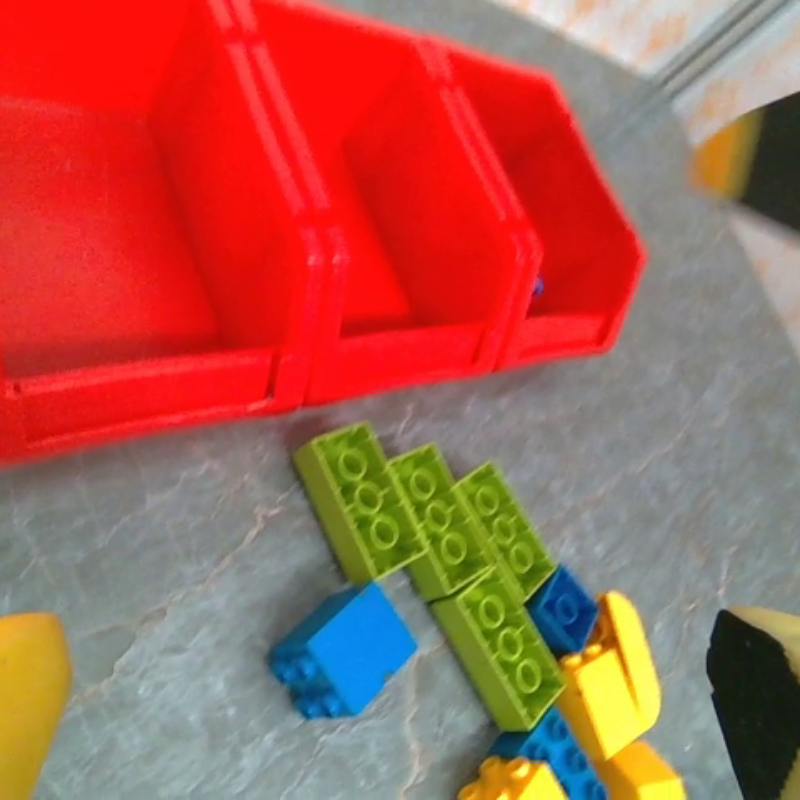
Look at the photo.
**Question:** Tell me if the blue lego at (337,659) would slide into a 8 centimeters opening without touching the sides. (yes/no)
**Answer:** yes

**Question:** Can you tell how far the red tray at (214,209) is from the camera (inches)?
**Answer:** Maybe 11.1 inches.

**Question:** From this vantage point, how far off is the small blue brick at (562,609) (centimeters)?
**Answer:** Maybe 32.5 centimeters.

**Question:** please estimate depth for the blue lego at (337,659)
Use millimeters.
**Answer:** Depth: 233 millimeters.

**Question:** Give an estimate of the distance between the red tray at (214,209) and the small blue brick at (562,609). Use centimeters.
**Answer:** About 25.1 centimeters, straight-line.

